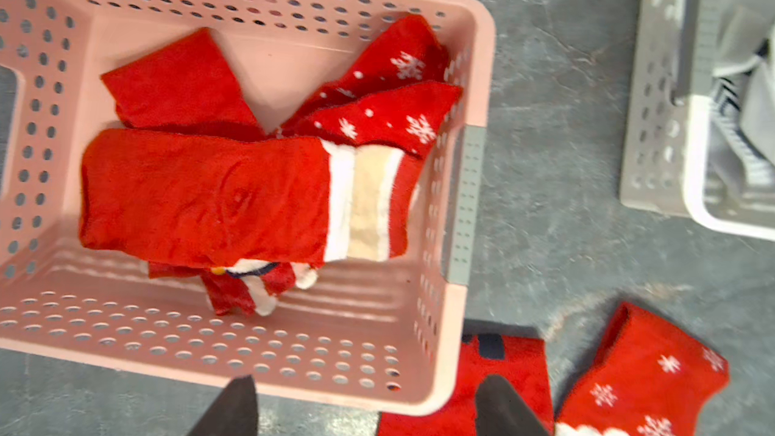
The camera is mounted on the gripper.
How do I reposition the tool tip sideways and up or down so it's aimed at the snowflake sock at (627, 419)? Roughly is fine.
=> Right by 19 cm, down by 18 cm
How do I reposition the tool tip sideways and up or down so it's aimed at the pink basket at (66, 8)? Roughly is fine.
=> Left by 21 cm, up by 5 cm
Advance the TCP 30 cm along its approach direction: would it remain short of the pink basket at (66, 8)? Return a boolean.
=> False
